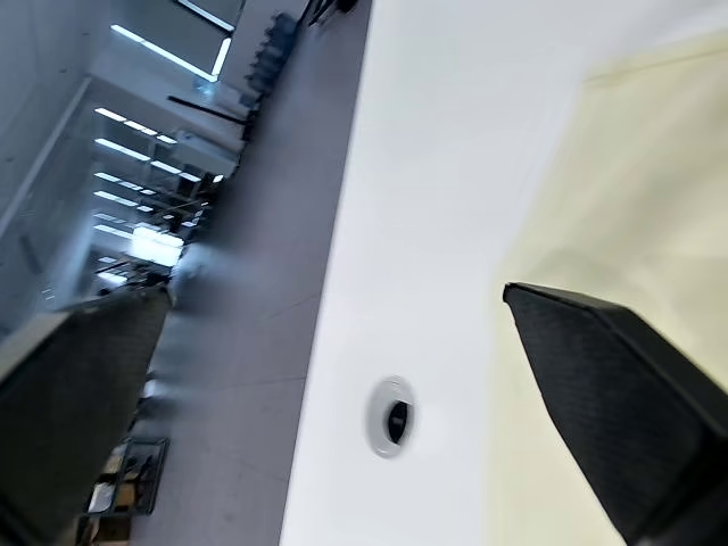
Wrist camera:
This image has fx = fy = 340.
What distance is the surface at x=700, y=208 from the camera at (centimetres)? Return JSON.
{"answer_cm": 16.0}
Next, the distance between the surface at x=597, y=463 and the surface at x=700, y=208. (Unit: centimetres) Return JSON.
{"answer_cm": 16.6}
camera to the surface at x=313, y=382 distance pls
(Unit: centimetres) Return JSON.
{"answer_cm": 42.3}
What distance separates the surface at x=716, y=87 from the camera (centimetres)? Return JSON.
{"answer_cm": 16.8}
